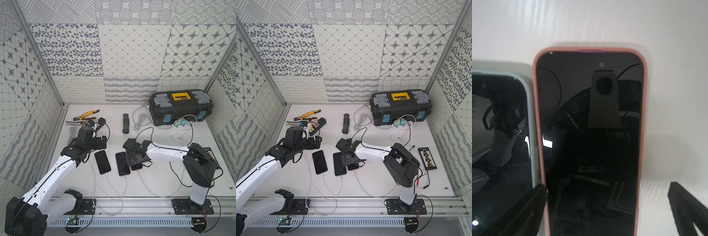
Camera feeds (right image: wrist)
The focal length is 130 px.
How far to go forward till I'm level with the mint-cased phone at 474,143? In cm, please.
1.2 centimeters.
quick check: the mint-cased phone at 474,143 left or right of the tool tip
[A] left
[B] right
[A] left
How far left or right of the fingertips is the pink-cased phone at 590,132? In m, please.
0.012 meters to the left.
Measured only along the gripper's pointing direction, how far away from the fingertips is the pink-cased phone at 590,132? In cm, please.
1.8 centimeters.
